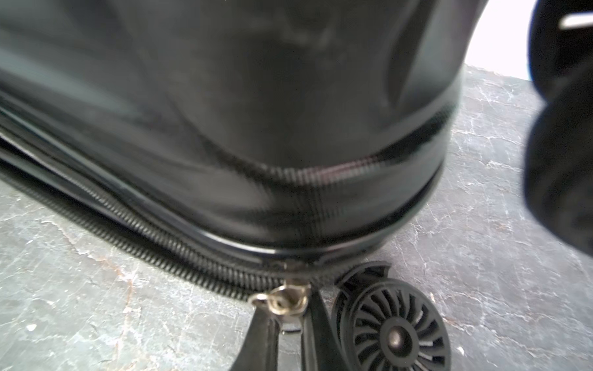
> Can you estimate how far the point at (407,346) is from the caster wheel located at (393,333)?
0.7 cm
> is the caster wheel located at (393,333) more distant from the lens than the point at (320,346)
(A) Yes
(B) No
(A)
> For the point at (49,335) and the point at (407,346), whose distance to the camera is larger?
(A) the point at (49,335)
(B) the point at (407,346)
(A)
